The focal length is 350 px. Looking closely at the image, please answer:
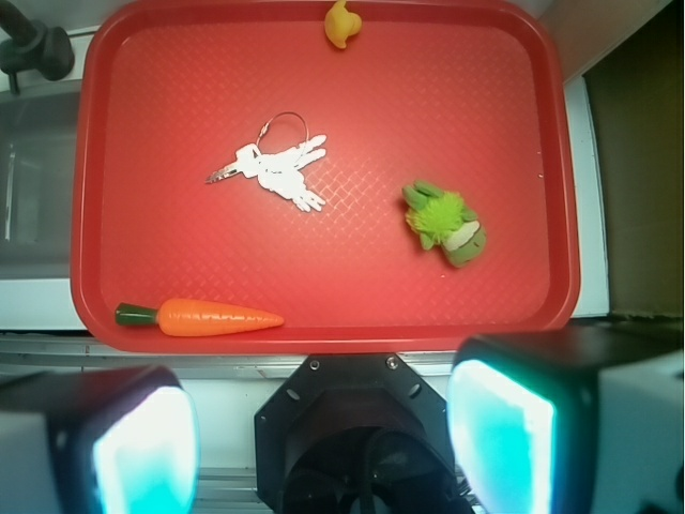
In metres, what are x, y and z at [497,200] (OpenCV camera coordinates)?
(0.143, -0.051, 0.290)

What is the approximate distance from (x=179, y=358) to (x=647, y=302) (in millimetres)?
380

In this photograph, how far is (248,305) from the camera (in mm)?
283

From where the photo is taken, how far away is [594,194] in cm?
30.0

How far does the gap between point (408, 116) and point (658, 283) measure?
239 millimetres

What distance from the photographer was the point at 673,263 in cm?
23.7

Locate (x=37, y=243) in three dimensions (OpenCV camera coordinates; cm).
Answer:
(-25.2, -1.6, 29.3)

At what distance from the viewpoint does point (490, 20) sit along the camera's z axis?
29.7 centimetres

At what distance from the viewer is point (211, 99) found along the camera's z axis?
11.53 inches

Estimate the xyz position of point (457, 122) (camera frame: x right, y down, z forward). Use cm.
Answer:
(11.2, -11.8, 29.5)

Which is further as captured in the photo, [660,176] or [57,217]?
[57,217]

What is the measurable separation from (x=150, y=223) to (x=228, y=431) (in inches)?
7.10

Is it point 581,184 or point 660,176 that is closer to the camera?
point 660,176

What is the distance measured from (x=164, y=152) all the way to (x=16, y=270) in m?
0.17

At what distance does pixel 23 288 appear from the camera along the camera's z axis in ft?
0.95

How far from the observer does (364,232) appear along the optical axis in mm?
287

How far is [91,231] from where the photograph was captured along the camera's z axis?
0.28 metres

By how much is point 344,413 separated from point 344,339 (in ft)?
0.20

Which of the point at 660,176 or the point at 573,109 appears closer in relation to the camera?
the point at 660,176

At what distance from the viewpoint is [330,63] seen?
296mm

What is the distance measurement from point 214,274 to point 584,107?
363 millimetres
